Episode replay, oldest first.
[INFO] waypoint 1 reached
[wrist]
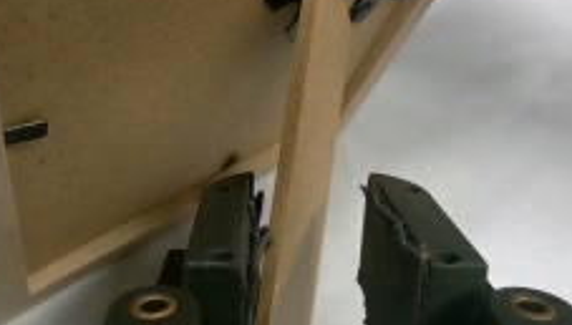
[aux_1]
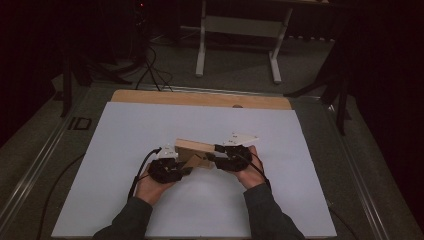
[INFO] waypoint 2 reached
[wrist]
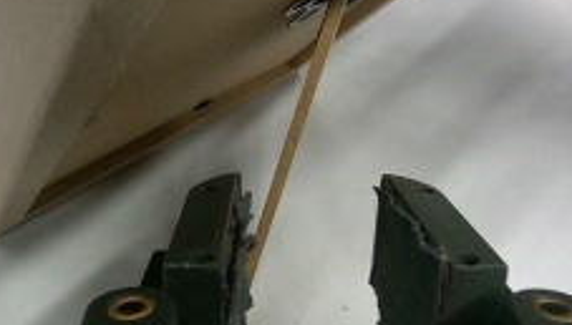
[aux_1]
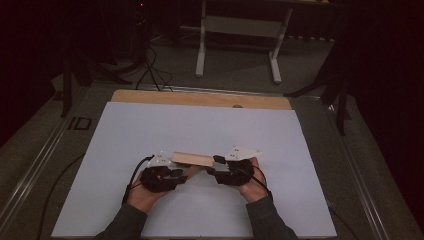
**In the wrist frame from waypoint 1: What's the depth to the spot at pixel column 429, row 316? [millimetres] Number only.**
74

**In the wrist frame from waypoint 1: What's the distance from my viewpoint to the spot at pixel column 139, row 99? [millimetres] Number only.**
105

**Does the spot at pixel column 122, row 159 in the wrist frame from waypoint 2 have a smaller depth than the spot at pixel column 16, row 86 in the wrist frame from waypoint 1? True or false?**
false

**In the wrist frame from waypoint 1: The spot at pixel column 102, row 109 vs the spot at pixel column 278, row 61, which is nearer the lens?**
spot at pixel column 102, row 109

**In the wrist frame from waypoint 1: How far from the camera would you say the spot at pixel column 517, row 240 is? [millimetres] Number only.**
184

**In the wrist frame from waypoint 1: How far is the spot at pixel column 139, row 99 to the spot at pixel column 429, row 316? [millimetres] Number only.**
66

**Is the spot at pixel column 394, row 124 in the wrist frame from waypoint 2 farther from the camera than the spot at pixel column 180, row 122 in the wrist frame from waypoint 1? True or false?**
true

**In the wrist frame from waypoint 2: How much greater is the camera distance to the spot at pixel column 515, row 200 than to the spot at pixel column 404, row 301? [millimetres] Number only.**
119

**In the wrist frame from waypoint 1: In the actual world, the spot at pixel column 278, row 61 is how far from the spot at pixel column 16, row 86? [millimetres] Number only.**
59

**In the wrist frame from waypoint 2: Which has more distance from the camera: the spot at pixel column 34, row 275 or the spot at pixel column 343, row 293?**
spot at pixel column 343, row 293

